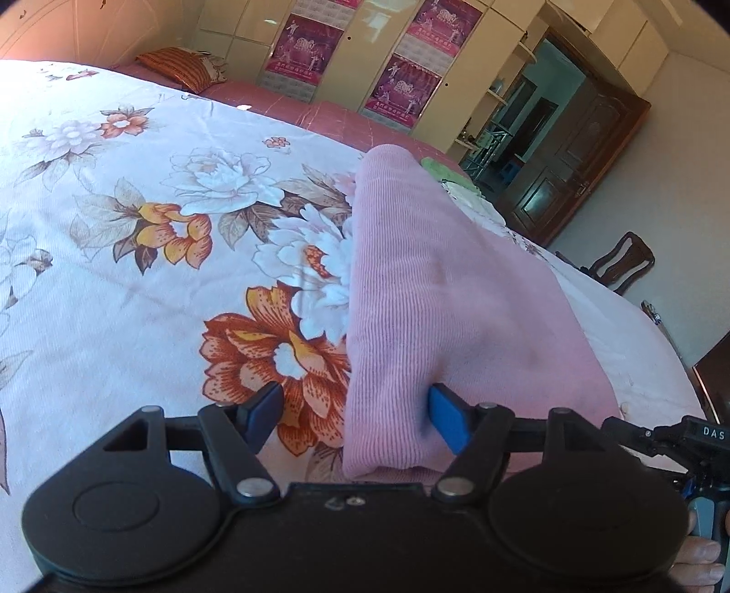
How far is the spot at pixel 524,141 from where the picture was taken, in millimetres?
4678
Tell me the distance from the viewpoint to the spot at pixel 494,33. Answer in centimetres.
167.5
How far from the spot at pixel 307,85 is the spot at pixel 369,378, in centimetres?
246.5
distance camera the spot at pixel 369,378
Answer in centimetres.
15.7
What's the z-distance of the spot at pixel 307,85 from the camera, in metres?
1.989
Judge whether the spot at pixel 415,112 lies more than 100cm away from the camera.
Yes.
